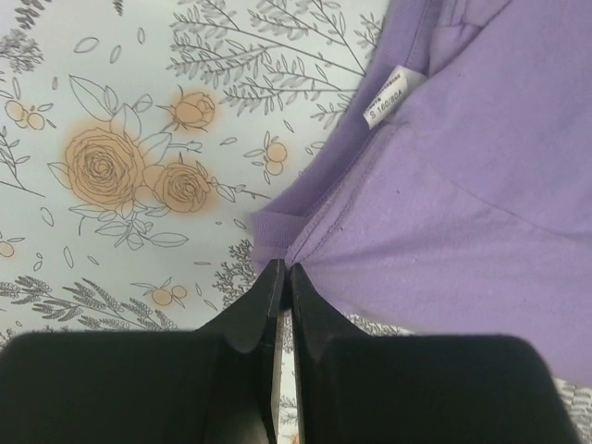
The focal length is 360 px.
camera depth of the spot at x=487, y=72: 168 millimetres.
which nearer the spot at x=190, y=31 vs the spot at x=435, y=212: The spot at x=190, y=31.
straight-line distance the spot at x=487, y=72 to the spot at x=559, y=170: 66 millimetres.
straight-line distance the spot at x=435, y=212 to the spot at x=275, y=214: 83 millimetres.
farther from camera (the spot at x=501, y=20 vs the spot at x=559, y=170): The spot at x=559, y=170.
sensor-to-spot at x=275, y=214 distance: 189 millimetres.
